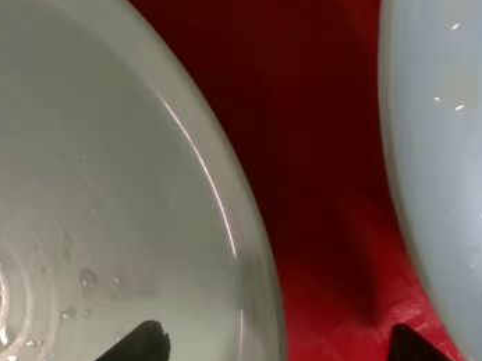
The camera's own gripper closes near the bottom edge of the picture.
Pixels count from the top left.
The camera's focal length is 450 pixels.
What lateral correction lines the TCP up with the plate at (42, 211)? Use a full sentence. Taken left-right from the claw, the plate at (42, 211) is located 5.7 cm to the left.
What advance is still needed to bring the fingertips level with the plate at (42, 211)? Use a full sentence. Ignoring sideways offset, the plate at (42, 211) is ahead of the fingertips along the gripper's pointing direction by 2.6 cm.
